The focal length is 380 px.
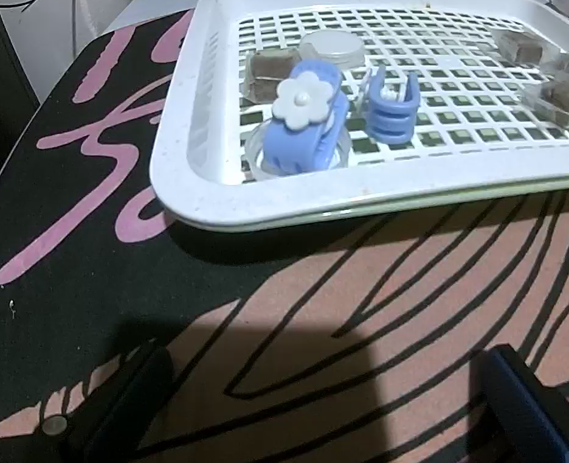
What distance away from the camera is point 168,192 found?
0.373ft

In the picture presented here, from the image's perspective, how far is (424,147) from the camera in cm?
15.1

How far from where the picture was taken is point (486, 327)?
0.368 ft

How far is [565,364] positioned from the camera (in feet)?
0.321

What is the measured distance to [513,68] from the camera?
0.200m

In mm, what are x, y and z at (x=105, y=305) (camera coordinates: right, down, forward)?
(-70, 28, 131)

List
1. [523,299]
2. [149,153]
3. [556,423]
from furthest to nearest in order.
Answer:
1. [149,153]
2. [523,299]
3. [556,423]

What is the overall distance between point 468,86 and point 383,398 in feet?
0.574

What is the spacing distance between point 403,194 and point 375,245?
0.037 meters

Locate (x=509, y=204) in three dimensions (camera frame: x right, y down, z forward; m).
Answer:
(0.099, -0.013, 0.144)

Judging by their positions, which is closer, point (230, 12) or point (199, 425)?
point (199, 425)

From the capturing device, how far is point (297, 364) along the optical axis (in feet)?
0.370

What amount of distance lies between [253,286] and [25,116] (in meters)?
0.422

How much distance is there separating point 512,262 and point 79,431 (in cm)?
15.2

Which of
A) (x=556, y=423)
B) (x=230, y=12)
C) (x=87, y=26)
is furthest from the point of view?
(x=87, y=26)

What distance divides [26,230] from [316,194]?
0.497 ft

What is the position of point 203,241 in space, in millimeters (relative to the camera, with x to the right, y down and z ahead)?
(-32, 4, 146)

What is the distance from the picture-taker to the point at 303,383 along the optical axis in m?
0.109

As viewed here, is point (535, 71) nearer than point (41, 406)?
No

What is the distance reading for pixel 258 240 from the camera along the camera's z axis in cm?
14.3

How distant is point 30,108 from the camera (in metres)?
0.382

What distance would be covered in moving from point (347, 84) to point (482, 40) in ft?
0.454

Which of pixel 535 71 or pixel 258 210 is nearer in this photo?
pixel 258 210
